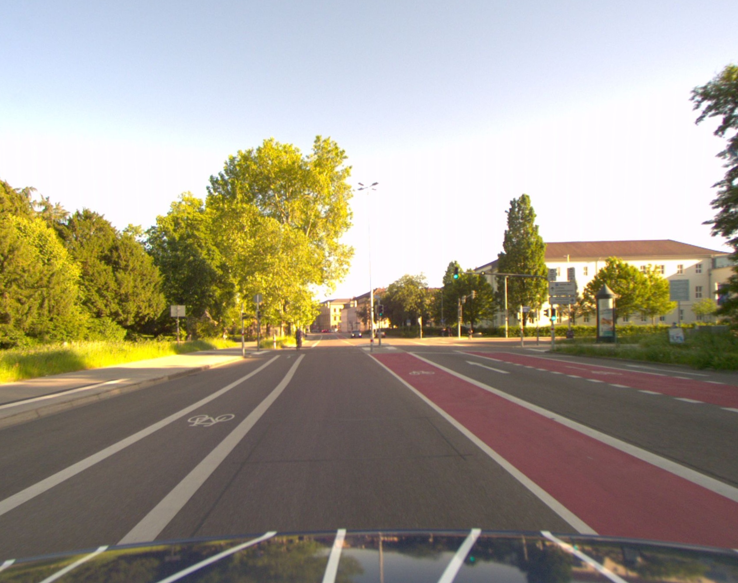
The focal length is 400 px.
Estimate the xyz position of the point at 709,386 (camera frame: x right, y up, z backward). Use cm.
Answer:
(920, -262, -1131)

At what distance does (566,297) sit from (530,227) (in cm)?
3658

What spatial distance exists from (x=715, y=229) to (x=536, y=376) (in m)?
19.7

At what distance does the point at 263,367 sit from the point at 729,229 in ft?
84.4

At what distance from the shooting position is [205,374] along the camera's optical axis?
15.8 metres

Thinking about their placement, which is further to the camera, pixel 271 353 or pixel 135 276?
pixel 135 276

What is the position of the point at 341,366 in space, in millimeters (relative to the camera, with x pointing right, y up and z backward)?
(-1273, -3254, -16908)

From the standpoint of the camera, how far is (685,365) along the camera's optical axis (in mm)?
16447

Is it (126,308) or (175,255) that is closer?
(126,308)

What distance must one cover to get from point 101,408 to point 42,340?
100ft

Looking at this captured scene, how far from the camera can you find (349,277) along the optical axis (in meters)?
61.1

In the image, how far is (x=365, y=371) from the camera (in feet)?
48.1

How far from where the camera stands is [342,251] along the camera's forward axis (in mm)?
56822

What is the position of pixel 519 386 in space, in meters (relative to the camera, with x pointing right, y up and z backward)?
(3.87, -2.51, -10.51)

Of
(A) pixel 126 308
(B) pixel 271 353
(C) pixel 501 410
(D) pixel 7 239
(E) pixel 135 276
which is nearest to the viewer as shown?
(C) pixel 501 410

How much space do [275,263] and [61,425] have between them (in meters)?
37.2

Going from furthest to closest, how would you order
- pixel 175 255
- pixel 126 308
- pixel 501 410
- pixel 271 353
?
pixel 175 255
pixel 126 308
pixel 271 353
pixel 501 410

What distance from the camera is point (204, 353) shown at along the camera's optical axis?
2737 centimetres

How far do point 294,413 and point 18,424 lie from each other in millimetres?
5168

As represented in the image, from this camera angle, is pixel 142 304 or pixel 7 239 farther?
pixel 142 304

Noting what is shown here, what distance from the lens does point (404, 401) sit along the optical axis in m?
8.61

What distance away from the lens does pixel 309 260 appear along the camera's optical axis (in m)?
55.3

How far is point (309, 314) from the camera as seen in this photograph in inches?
2213
